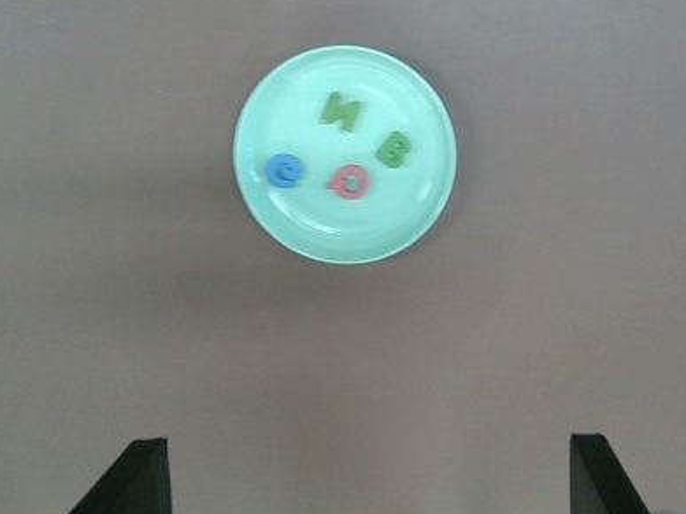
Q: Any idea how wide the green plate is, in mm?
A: 201
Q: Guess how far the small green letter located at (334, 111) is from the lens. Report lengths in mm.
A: 626
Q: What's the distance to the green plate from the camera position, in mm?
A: 633
